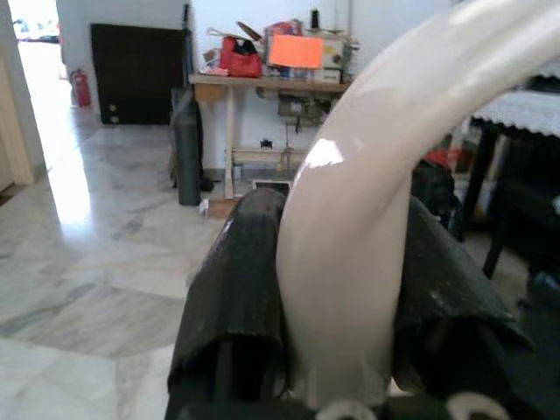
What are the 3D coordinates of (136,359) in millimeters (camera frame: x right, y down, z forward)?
(-411, 438, 1000)

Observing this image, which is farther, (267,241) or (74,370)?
(74,370)

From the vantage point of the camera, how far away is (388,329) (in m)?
0.059

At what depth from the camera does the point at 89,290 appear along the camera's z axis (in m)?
1.250

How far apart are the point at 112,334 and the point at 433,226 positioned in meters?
1.204

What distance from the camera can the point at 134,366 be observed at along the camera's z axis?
38.60 inches

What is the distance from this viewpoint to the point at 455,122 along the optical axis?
0.067 metres

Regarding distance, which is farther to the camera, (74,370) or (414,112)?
(74,370)

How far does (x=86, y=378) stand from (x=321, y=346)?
3.650 feet

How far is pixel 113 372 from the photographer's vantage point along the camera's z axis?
95.8 cm

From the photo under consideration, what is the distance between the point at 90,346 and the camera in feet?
3.384

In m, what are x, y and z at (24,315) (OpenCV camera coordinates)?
(-0.819, 0.354, 1.129)

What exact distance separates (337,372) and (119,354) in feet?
3.718

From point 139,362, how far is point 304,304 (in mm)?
1100

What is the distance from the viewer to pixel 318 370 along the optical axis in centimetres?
6.1

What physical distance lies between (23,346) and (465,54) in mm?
1305

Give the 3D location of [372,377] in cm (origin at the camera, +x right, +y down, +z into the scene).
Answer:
(1.6, 3.0, 6.2)

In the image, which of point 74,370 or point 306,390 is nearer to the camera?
point 306,390

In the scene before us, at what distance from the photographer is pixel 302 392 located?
6.5cm

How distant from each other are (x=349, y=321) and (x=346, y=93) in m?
0.047

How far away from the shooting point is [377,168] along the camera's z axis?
64mm
